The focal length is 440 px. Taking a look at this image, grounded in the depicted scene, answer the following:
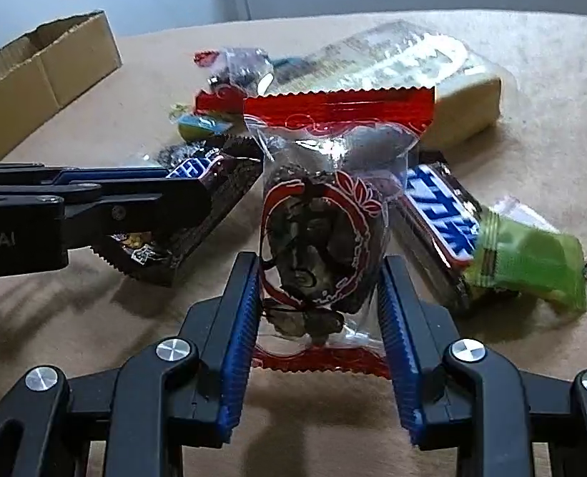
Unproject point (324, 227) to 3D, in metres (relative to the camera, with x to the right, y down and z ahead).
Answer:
(0.008, -0.003, 0.110)

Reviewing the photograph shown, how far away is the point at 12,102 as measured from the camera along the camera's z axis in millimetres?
316

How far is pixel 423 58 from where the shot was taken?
0.200 metres

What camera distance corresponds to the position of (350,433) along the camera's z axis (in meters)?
0.121

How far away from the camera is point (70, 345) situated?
16.5 centimetres

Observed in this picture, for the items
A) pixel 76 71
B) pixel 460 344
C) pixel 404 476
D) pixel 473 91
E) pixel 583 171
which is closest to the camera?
pixel 460 344

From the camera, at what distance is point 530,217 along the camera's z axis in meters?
0.149

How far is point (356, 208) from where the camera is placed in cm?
10.8

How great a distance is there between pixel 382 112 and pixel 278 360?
0.074 meters

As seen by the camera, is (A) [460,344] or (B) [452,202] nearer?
(A) [460,344]

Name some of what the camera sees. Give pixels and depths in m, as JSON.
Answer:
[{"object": "open cardboard box", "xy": [26, 76], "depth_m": 0.321}]

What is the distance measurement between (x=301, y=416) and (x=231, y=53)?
0.766 feet

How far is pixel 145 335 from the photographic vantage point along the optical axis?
163 mm

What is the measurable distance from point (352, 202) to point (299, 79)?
12.7cm

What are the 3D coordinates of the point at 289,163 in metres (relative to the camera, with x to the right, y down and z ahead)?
(-0.001, -0.020, 0.115)

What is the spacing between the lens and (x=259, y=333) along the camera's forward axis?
124mm

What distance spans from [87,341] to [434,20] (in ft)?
1.146

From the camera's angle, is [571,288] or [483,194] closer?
[571,288]
